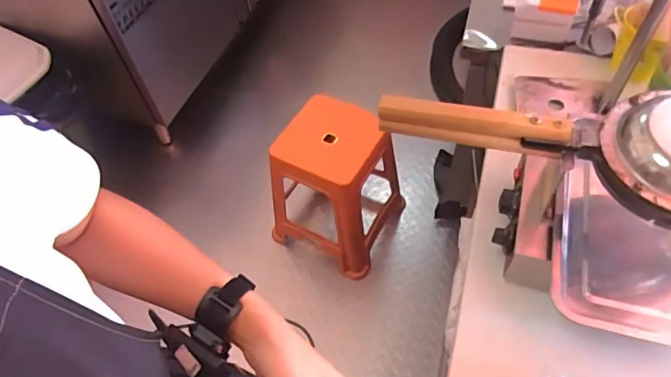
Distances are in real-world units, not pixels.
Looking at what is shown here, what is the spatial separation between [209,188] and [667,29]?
1715 millimetres

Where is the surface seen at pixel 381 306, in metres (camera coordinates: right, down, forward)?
(0.149, 0.386, 1.552)

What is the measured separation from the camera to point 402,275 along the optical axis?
5.236 feet

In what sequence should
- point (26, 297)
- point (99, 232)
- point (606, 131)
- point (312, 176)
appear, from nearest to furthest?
point (26, 297), point (99, 232), point (606, 131), point (312, 176)

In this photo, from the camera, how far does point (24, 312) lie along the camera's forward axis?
9.21 inches

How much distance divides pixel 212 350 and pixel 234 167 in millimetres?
1702

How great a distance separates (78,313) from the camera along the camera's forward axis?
0.872 ft

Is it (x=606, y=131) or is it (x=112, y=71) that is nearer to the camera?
(x=606, y=131)

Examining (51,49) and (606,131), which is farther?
(51,49)

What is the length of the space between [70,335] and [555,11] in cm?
104.2

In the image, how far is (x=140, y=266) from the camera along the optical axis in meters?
0.438

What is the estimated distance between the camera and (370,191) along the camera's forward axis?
1.781m

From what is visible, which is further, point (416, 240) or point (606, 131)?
point (416, 240)

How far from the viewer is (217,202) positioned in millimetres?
2026

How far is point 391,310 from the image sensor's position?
154.0cm

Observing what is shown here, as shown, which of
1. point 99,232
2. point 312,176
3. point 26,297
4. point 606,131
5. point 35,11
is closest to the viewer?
point 26,297

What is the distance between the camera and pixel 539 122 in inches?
22.98

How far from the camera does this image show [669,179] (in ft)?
1.754

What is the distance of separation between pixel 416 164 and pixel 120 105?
1.152m

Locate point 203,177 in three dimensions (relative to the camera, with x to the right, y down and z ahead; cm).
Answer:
(-58.3, -4.8, 210.6)

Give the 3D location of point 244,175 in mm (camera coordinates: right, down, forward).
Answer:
(-391, -56, 2044)

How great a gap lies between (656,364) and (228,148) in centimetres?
185.5

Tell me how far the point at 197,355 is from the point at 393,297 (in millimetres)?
1188
